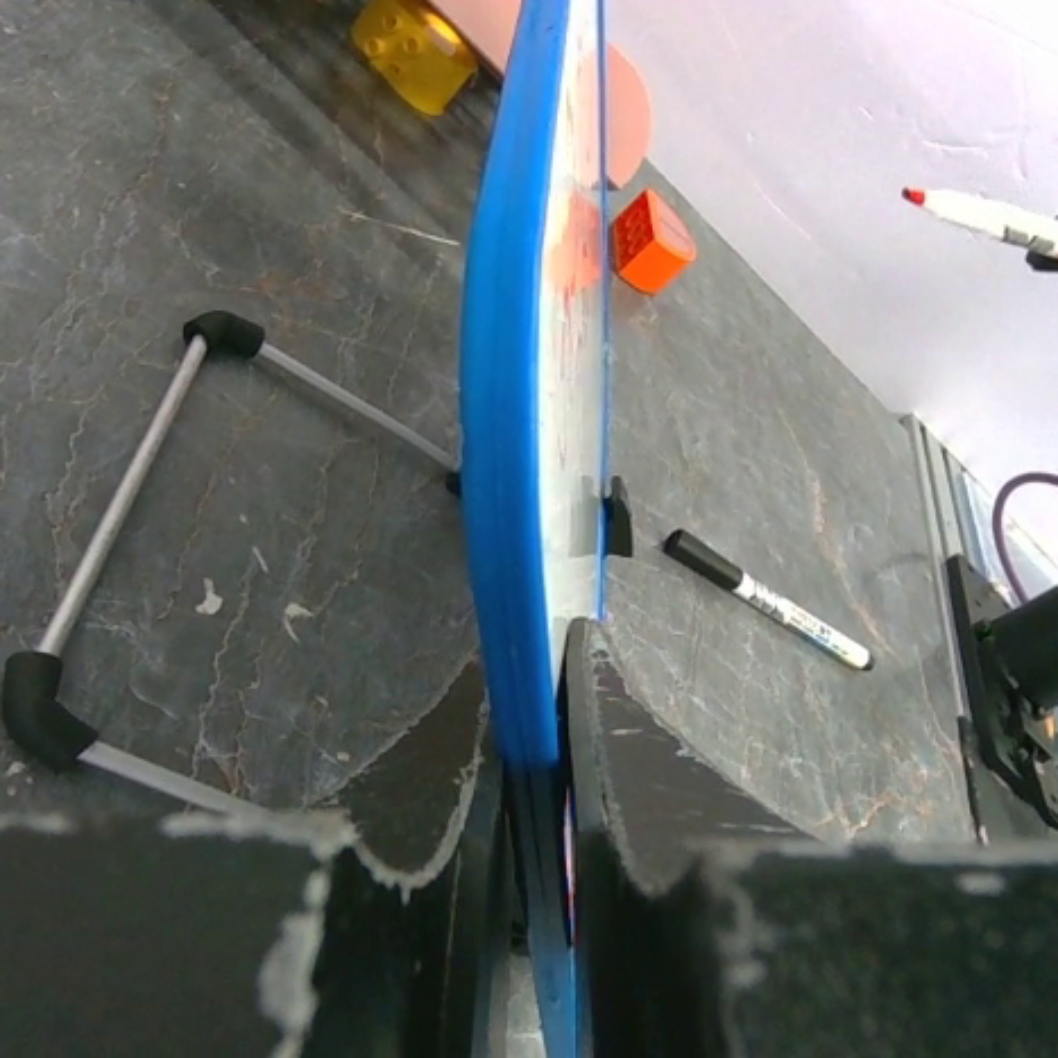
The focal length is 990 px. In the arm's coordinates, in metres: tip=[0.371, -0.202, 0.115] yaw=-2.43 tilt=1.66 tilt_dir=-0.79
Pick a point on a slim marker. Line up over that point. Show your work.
Slim marker: pixel (683, 547)
Spot straight below the gripper: (233, 895)
Error right in the image ~ 0.158 m
Error up in the image ~ 0.200 m
Image right, in the arm's axes = (cos(yaw), sin(yaw)) = (cos(-2.43), sin(-2.43)) = (-0.757, -0.653)
Image up, in the arm's axes = (-sin(yaw), cos(yaw)) = (0.653, -0.757)
Move = error right * image right + error up * image up = 0.158 * (-0.757, -0.653) + 0.200 * (0.653, -0.757) = (0.011, -0.255) m
Target = tip + move = (0.371, -0.202) + (0.011, -0.255) = (0.382, -0.457) m
Distance to move = sqrt(0.011**2 + (-0.255)**2) = 0.255 m
Lined up already (within 0.02 m)? 0.255 >= 0.02, so no
